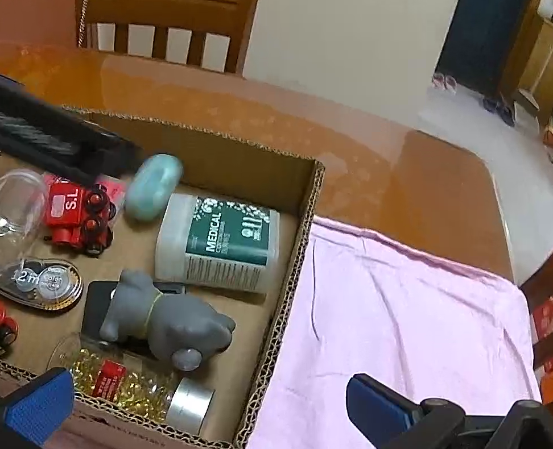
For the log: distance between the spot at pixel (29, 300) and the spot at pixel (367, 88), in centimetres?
A straight line from the spot at pixel (29, 300) to the spot at pixel (367, 88) would be 205.1 centimetres long.
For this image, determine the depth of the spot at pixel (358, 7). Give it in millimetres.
Looking through the camera, the spot at pixel (358, 7) is about 1777 millimetres away.
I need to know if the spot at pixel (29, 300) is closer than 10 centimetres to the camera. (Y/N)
N
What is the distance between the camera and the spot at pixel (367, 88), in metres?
Relative to the camera, the spot at pixel (367, 88) sits at a depth of 2.053 metres.
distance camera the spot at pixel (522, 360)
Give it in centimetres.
The spot at pixel (522, 360) has a depth from the camera of 31.7 centimetres.
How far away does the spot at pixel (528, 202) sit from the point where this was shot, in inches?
The spot at pixel (528, 202) has a depth from the camera of 82.5 inches.
